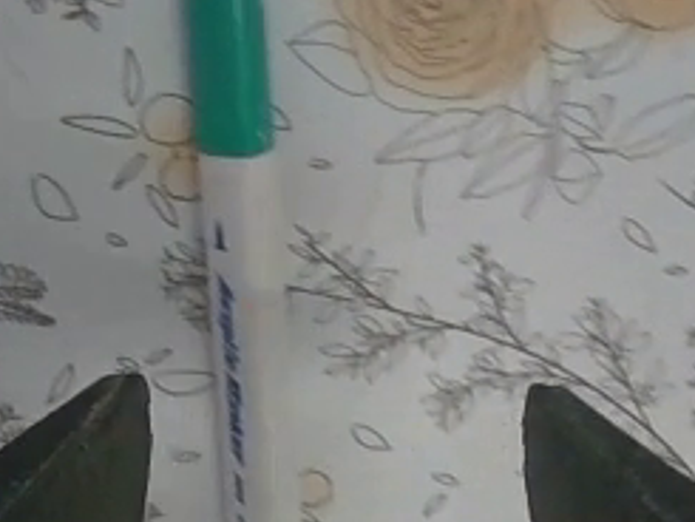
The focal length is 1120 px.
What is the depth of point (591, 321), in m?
0.210
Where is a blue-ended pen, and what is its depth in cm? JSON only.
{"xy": [225, 7], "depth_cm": 16.9}
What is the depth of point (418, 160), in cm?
19.3
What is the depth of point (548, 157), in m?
0.199
